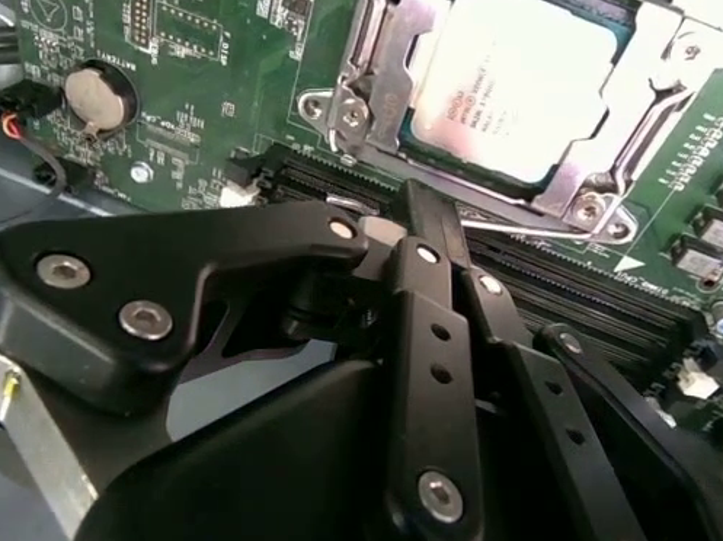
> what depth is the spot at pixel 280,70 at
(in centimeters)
Approx. 16.2 cm
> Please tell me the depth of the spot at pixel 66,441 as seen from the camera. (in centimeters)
Approx. 6.8 cm
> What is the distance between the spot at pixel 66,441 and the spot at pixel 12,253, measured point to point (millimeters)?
Approx. 25 mm
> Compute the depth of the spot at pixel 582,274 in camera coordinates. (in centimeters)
Approx. 17.5 cm
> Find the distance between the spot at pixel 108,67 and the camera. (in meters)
Approx. 0.175 m
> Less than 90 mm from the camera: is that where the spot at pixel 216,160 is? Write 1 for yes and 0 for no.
0
